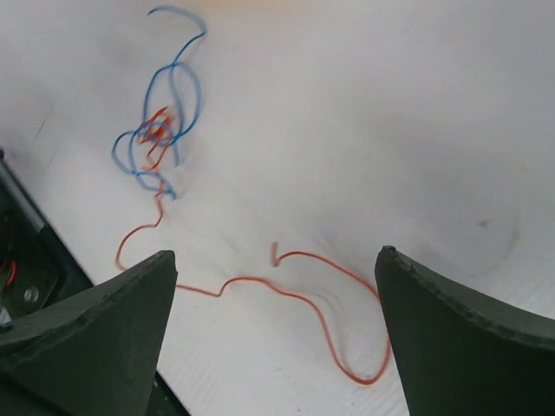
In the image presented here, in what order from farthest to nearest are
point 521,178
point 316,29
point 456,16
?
1. point 316,29
2. point 456,16
3. point 521,178

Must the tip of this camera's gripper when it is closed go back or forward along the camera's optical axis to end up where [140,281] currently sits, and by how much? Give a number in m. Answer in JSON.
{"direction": "back", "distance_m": 0.039}

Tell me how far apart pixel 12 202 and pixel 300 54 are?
13.54 inches

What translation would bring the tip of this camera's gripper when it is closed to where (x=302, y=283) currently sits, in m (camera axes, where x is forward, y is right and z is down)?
(0.099, 0.017, 0.031)

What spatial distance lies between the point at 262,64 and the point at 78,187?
216 millimetres

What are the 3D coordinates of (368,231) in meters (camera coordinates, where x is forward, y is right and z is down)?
(0.233, 0.057, 0.015)

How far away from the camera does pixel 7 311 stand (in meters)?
0.37

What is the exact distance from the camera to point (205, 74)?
0.998ft

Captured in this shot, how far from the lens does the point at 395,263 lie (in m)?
0.12

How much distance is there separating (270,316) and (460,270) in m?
0.12

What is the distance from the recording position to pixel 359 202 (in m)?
0.24

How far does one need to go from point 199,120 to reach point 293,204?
0.11m

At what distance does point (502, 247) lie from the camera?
20.0 cm

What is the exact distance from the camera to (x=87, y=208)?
0.35 meters

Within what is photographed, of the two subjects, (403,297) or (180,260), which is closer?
(403,297)

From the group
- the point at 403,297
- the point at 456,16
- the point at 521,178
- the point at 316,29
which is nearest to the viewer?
the point at 403,297

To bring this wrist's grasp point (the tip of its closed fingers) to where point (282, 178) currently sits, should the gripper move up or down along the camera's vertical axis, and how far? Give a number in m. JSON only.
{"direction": "up", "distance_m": 0.039}

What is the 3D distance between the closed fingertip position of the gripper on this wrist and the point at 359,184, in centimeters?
10.9

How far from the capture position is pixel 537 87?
0.661 ft

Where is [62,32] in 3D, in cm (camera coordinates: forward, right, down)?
(39.9, -22.9, -18.8)

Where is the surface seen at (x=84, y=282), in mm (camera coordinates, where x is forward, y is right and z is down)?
(346, -179, 69)

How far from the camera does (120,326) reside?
3.79 inches

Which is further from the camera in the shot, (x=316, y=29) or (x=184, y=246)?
(x=184, y=246)

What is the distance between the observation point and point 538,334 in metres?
0.06

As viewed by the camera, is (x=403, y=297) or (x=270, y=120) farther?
(x=270, y=120)

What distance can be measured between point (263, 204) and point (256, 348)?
10.0 centimetres

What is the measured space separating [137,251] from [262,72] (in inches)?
7.05
